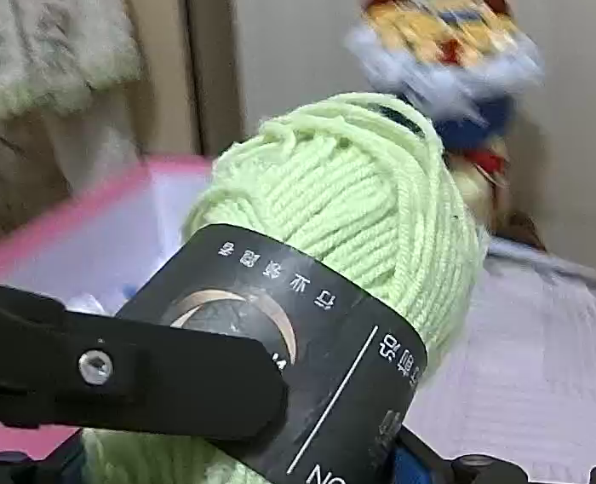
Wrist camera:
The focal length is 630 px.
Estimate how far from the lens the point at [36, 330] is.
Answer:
78 millimeters.
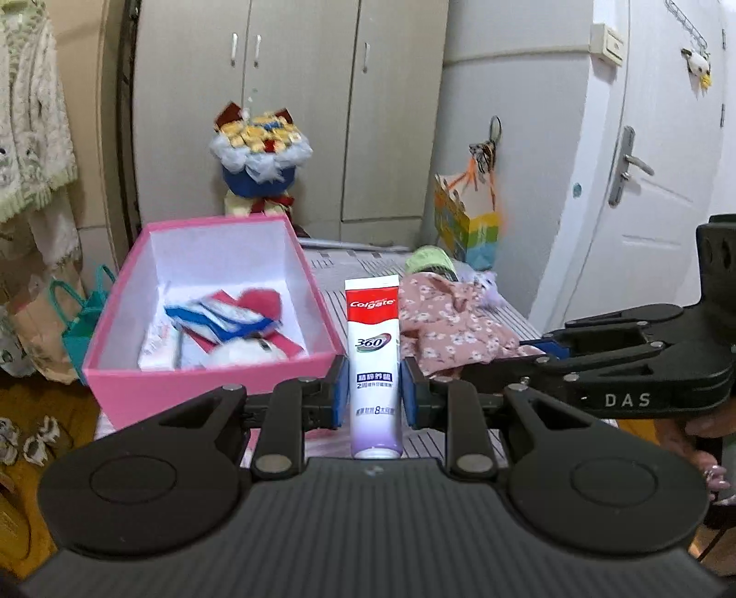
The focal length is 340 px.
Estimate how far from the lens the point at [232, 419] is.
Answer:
78 millimeters.
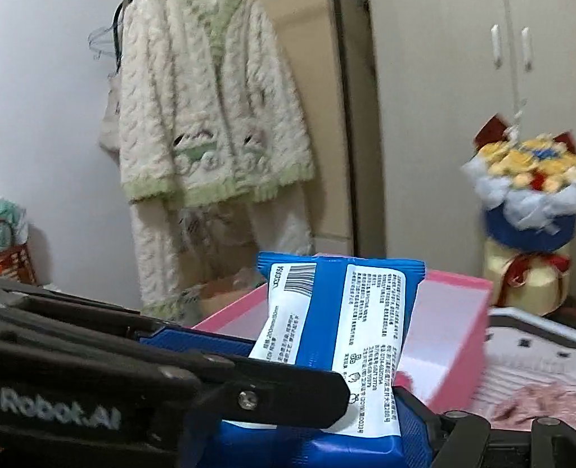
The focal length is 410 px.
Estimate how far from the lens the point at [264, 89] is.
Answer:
1181 millimeters.
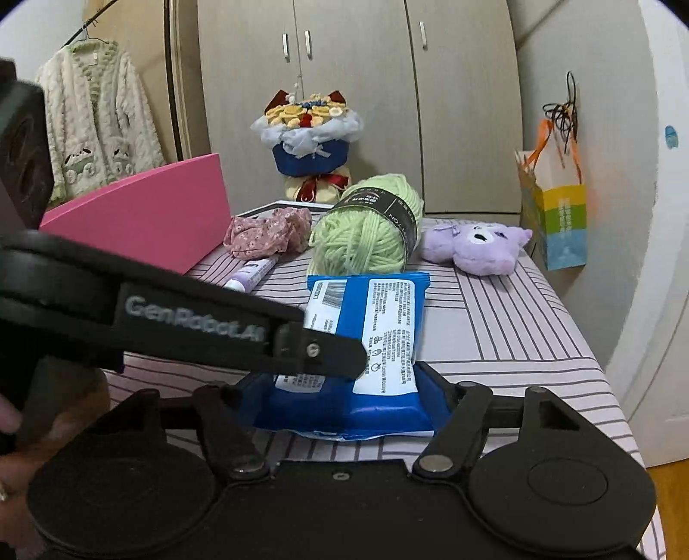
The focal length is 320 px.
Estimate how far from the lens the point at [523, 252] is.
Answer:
309 millimeters.
